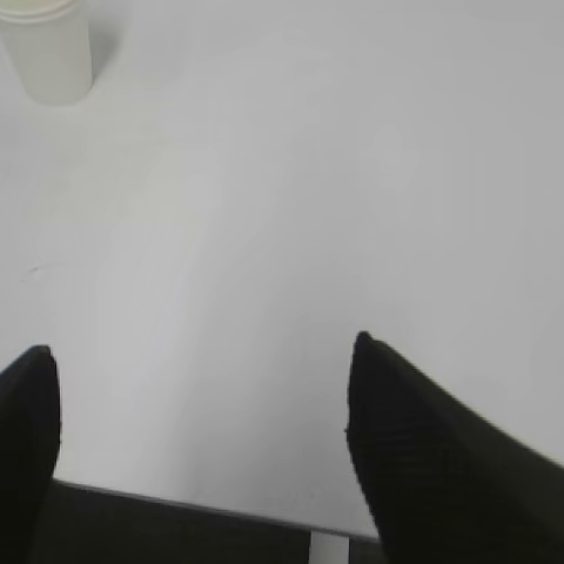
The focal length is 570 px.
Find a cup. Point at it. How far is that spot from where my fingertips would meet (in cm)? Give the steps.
Where the fingertips would meet: pixel (203, 381), depth ≈ 12.1 cm
Cup: pixel (44, 34), depth ≈ 36.5 cm
Forward = object depth − fingertip depth = 36.5 − 12.1 = 24.4 cm
Right of the fingertips ≈ -10.3 cm
Down from the fingertips ≈ -16.8 cm
Total distance = √(forward² + right² + down²) = √(24.4² + (-10.3)² + (-16.8)²) = 31.4 cm
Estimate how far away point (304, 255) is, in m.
0.373
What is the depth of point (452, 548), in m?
0.078
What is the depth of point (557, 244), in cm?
38.0
